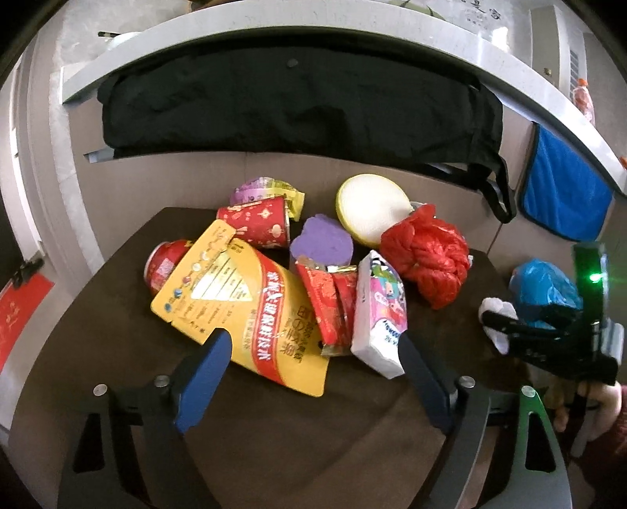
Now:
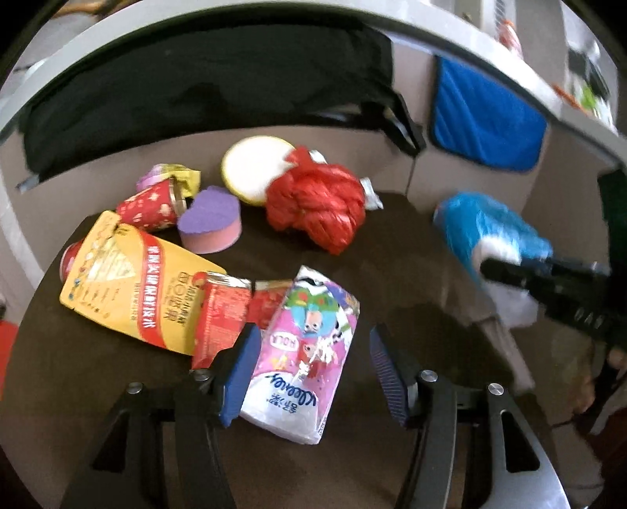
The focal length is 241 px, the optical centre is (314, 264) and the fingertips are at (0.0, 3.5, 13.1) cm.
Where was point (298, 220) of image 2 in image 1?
[410, 272]
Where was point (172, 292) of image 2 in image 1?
[291, 325]
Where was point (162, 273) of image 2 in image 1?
[281, 303]
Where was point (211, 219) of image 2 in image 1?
[325, 251]
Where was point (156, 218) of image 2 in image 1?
[264, 236]
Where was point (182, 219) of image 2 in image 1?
[294, 245]
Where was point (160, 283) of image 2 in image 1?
[278, 314]
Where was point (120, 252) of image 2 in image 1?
[235, 271]
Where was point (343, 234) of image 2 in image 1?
[449, 293]
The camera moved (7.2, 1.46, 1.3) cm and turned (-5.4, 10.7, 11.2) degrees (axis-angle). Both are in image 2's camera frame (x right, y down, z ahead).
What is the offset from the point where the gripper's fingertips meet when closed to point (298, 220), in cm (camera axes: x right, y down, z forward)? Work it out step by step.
Match in image 1: (410, 272)
Lens distortion: too large to triangulate
Depth: about 24.5 cm
Right of the camera = (x - centre x) * depth / focal length = (298 - 314) * 24.5 / 241 = -1.6 cm
Down from the camera = (y - centre y) * depth / focal length = (220 - 264) * 24.5 / 241 = -4.5 cm
Offset = (right, down, depth) - fingertips = (-1.6, -4.5, 24.5) - (0.0, 3.5, 13.1) = (-1.6, -8.0, 11.4) cm
Between the fingers? no
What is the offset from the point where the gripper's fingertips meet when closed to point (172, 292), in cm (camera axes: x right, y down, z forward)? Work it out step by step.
Match in image 1: (291, 325)
Lens distortion: too large to triangulate
Depth: about 17.4 cm
Right of the camera: about -11.7 cm
Down from the camera: about 2.3 cm
Offset = (right, down, depth) - fingertips = (-11.7, 2.3, 17.4) - (0.0, 3.5, 13.1) = (-11.7, -1.2, 4.3) cm
Between the fingers? no
